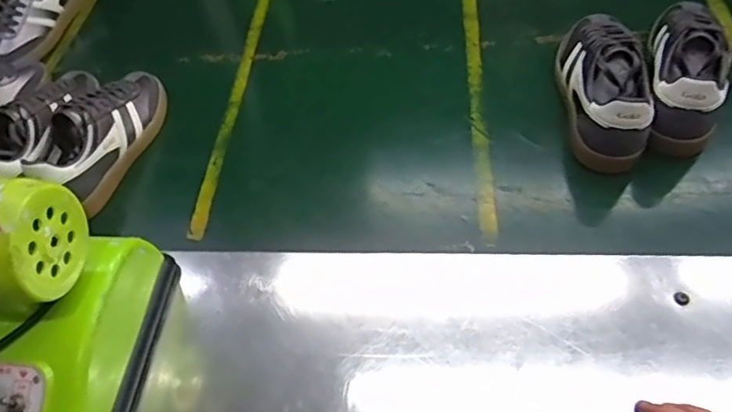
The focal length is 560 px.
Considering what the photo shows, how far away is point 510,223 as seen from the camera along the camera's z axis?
649mm

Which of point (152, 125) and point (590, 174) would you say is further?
point (152, 125)

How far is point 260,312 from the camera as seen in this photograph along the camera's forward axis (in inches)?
23.04

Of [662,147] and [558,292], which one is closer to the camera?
[662,147]

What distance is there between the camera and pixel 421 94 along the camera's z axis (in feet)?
2.54

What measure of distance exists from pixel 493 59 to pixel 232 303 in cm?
49.8

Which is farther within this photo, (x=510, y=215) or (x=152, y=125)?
(x=152, y=125)

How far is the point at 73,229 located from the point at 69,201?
2.5 cm

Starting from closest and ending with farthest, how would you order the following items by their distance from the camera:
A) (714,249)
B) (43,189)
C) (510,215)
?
1. (43,189)
2. (714,249)
3. (510,215)

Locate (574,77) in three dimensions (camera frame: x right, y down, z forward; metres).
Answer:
(0.262, -0.162, 0.725)

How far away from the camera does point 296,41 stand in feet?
4.40

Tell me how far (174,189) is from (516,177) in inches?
18.27

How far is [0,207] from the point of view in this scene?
406mm

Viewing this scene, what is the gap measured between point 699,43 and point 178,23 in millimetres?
1006

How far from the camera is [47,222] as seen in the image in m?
0.44

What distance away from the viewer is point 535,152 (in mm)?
710

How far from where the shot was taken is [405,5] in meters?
1.31

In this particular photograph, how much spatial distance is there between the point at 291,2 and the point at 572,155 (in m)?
0.82

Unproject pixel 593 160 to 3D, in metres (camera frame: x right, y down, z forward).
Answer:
(0.267, -0.054, 0.679)

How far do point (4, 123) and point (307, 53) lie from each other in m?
0.43

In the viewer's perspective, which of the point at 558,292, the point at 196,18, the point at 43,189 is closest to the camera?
the point at 43,189

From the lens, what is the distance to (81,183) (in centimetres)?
68.2

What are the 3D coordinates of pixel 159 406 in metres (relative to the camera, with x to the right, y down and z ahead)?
(-0.199, 0.193, 0.528)
